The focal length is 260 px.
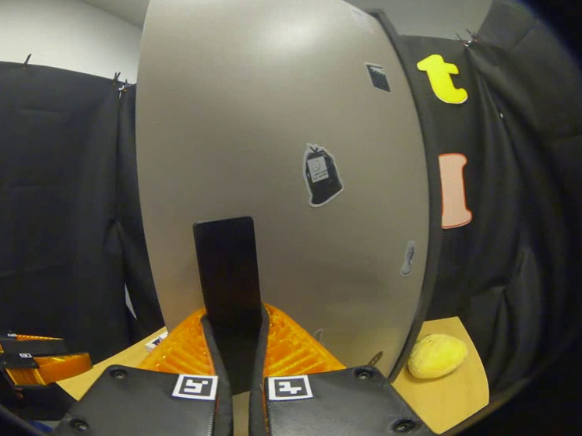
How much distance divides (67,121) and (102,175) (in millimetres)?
378

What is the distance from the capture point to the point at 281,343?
3.86 inches

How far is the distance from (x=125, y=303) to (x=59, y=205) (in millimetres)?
607

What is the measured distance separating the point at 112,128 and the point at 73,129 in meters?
0.214

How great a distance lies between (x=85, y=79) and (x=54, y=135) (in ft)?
1.202

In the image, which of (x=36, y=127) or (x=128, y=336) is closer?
(x=36, y=127)

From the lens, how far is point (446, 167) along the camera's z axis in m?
0.679

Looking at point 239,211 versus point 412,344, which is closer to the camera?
point 239,211

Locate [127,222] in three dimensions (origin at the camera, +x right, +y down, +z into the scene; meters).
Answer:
(-0.674, 0.030, 0.873)

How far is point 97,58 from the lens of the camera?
91.2cm

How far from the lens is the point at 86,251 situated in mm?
810

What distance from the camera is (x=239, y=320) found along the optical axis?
113 millimetres

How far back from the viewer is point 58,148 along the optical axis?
0.710 m

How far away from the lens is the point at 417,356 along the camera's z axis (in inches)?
17.57

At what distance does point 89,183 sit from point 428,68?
1.496m

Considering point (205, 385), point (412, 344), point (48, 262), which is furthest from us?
point (48, 262)

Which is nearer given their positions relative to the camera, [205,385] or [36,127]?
[205,385]

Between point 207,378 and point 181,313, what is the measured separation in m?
0.071

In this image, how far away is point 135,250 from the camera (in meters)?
0.881

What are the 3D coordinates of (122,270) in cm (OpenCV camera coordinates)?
(-70.4, 27.4, 86.6)

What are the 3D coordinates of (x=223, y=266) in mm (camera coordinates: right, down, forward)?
(-30, 26, 109)

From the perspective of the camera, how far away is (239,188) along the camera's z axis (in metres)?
0.134

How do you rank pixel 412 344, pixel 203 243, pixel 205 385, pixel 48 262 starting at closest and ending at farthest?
pixel 205 385 → pixel 203 243 → pixel 412 344 → pixel 48 262
